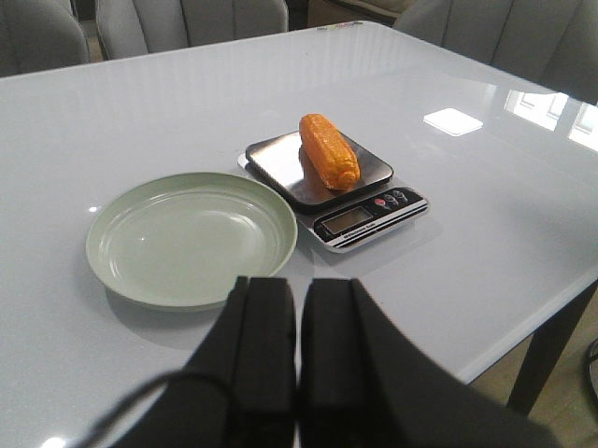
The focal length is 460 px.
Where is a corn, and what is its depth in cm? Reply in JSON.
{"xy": [331, 154], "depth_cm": 48.1}
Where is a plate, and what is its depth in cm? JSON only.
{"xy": [171, 246], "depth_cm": 45.3}
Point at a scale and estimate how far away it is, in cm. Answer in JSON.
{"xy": [346, 218], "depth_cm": 47.8}
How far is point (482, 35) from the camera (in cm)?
112.8
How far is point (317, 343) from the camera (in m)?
0.089
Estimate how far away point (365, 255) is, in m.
0.471
